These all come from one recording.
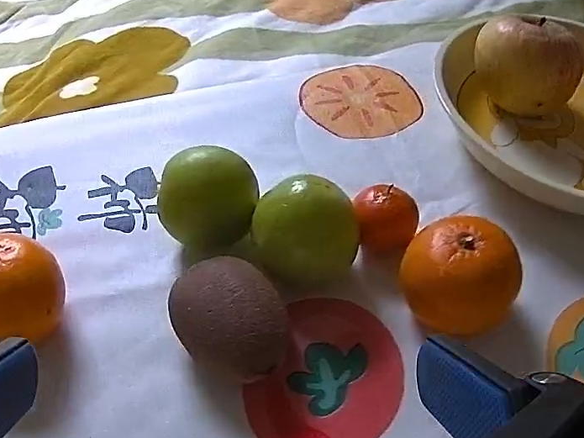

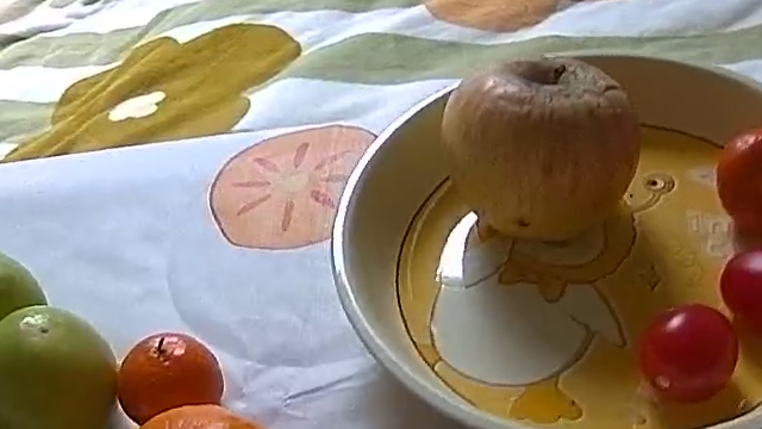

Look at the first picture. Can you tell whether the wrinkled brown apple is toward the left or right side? right
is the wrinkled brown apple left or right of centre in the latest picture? right
